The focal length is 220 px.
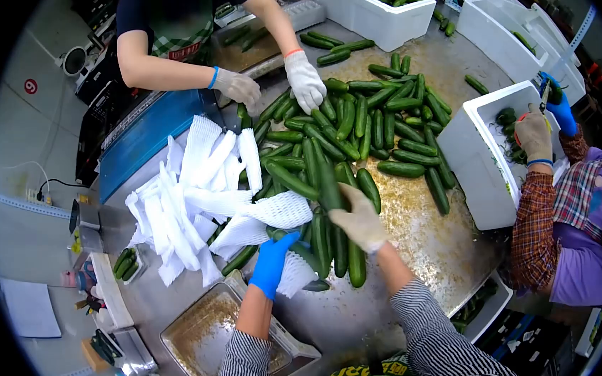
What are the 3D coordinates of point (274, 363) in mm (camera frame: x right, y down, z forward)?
(-65, 386, 362)

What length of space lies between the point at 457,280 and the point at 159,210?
0.845 meters

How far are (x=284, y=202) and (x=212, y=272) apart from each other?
0.939 feet

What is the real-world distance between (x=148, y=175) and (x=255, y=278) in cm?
45.7

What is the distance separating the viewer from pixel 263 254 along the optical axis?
382 millimetres

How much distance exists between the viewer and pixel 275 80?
67.4 cm

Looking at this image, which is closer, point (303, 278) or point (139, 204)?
point (303, 278)

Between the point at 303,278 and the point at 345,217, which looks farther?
the point at 345,217

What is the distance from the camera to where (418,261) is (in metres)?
0.466

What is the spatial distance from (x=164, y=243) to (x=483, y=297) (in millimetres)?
1166

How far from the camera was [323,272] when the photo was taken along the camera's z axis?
45.3cm

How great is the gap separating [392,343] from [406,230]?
1.027 ft

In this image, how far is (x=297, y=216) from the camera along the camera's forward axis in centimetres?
49.7

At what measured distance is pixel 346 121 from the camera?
1.627 ft

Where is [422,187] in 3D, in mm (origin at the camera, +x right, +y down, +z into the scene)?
(318, -3, 512)

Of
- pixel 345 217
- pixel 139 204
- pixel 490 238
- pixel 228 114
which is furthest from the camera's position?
pixel 228 114

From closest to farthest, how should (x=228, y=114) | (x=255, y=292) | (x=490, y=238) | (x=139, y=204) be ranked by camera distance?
(x=255, y=292), (x=490, y=238), (x=139, y=204), (x=228, y=114)

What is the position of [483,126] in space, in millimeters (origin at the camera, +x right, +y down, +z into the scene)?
(378, -130, 324)

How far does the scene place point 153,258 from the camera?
0.640 m

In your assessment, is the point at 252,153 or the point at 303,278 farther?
the point at 252,153

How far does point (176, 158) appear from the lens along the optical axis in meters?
0.518

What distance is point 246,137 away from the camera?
536 millimetres

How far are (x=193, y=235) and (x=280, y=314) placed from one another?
0.970ft
